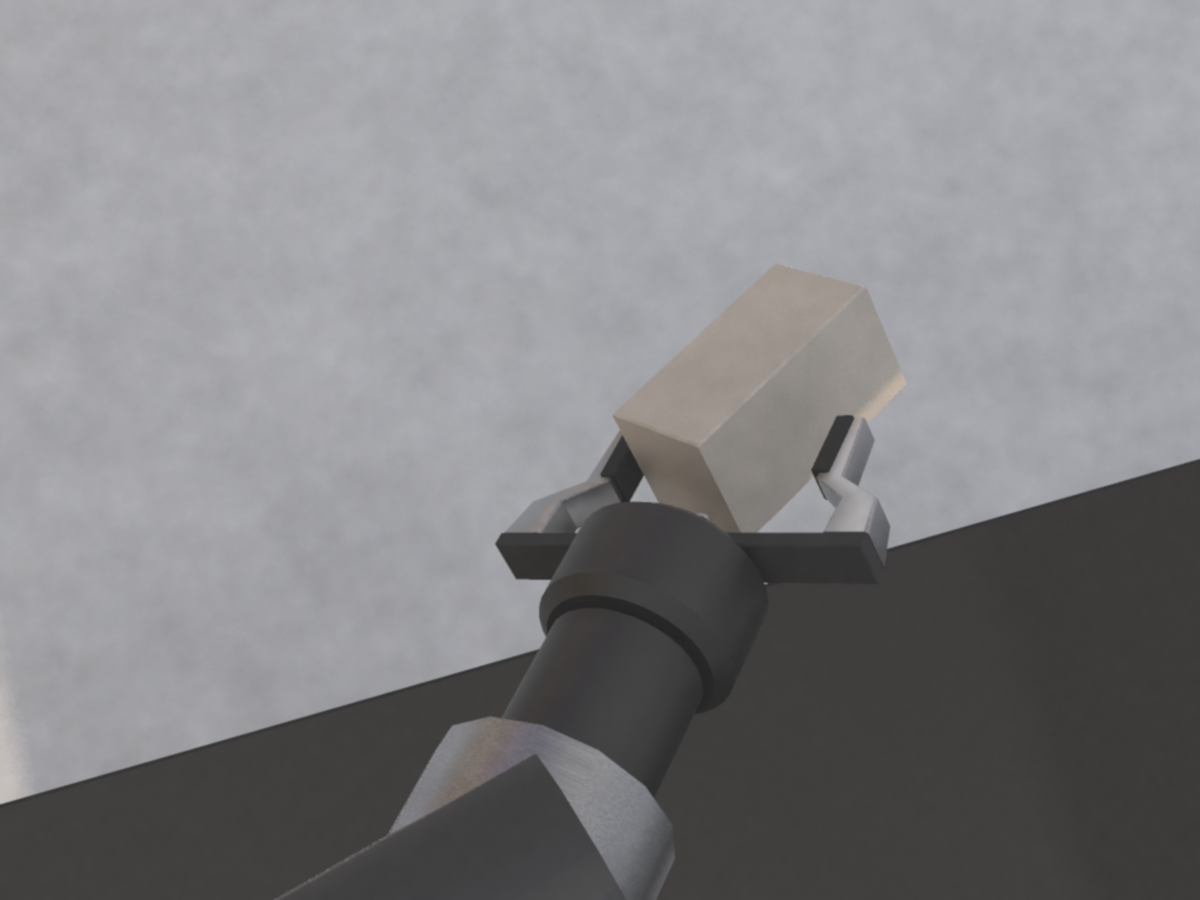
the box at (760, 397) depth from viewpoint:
67.1cm
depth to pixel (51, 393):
150.0cm
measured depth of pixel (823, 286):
69.8cm
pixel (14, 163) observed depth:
156.0cm
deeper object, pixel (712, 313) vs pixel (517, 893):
pixel (712, 313)
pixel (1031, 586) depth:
80.7cm
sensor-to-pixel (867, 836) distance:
77.7cm
